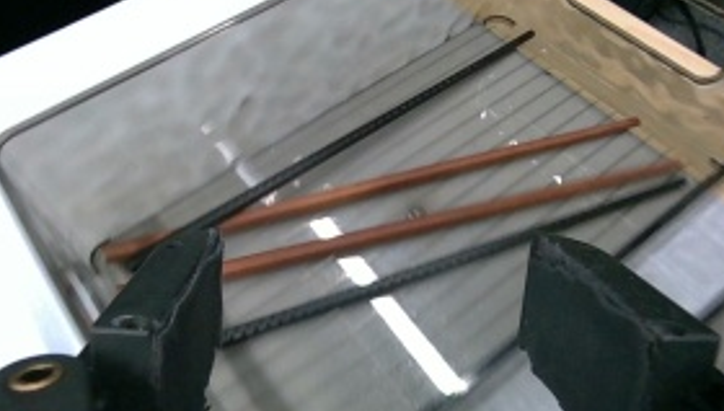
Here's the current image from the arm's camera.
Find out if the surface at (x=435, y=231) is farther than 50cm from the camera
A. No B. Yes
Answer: A
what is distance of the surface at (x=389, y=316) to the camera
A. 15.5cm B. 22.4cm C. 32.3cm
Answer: B
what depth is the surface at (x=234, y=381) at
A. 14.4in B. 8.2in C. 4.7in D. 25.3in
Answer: B
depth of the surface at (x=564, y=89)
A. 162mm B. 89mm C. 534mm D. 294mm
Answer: D
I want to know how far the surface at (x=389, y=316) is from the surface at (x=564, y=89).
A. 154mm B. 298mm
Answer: A
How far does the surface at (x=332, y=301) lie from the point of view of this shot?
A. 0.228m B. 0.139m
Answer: A
